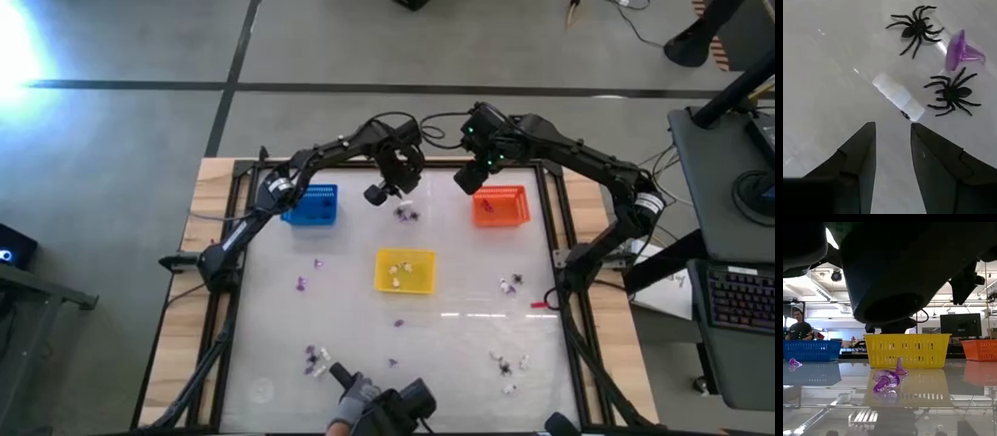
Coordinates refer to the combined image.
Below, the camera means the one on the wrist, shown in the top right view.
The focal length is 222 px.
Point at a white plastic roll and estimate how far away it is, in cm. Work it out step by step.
Position in the image: (897, 96)
Edges: (877, 75), (921, 116)
Size in the image = √((921 - 877)² + (116 - 75)²) = 60 px
True size ≈ 3.7 cm
Depth = focal length × true size / size in the image = 222 × 3.7 / 60 = 13.7 cm
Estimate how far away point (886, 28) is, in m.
0.14
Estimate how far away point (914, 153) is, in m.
0.10
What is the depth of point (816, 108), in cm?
14.3
